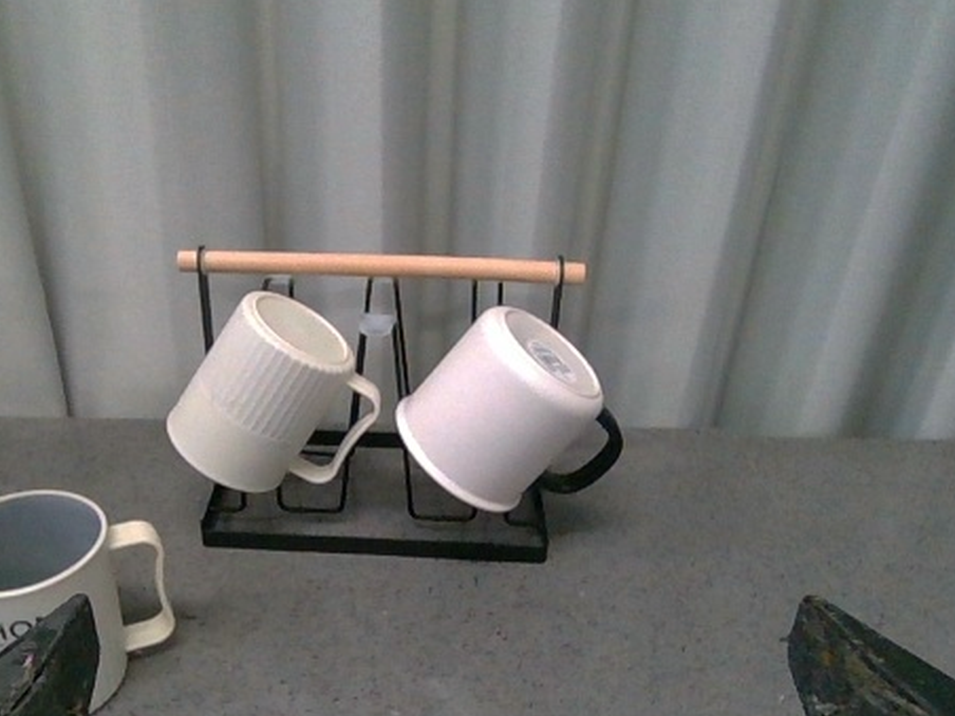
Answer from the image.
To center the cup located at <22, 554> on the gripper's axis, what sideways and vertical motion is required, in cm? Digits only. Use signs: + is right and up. [-19, -21]
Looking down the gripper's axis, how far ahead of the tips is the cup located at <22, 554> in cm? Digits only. 27
